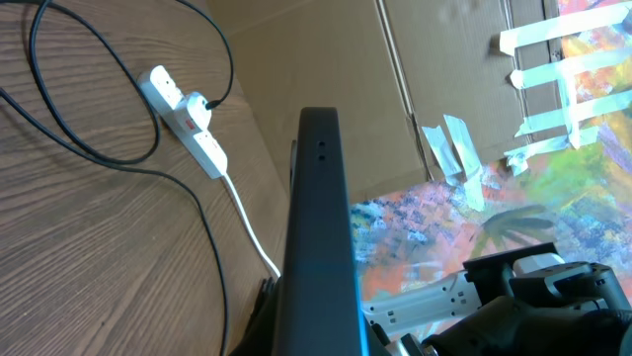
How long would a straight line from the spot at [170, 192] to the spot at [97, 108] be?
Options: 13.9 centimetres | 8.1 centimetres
13.9 centimetres
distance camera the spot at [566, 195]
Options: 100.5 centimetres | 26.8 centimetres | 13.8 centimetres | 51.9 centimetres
100.5 centimetres
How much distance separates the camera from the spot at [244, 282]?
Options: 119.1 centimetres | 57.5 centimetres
57.5 centimetres
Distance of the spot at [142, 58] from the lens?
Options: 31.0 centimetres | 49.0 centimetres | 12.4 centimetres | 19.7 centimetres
49.0 centimetres
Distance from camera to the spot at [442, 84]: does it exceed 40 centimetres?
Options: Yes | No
Yes
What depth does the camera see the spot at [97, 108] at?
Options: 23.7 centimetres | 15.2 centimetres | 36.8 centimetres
36.8 centimetres
